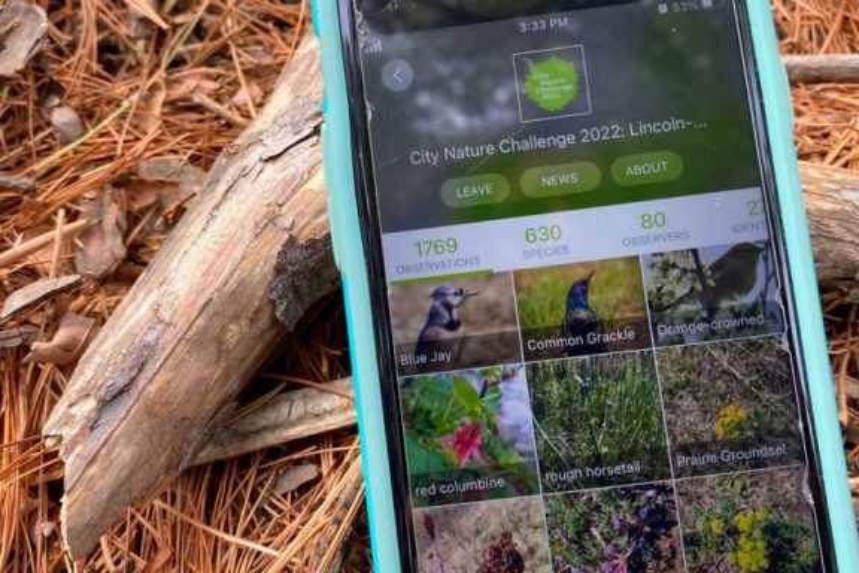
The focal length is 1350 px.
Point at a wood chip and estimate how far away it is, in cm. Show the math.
Location: (100, 236)
Edge pixels: (96, 276), (105, 188)
Size in pixels = √((105 − 96)² + (276 − 188)²) = 88 px
True size ≈ 1.6 cm
Distance = focal length × true size / size in pixels = 1350 × 1.6 / 88 = 24.5 cm
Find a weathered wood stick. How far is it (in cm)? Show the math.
Location: (197, 315)
Edge pixels: (67, 548), (313, 42)
Size in pixels = √((313 − 67)² + (548 − 42)²) = 563 px
True size ≈ 8.9 cm
Distance = focal length × true size / size in pixels = 1350 × 8.9 / 563 = 21.3 cm
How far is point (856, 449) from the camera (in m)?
0.22
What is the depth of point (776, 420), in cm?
19.5
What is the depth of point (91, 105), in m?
0.26
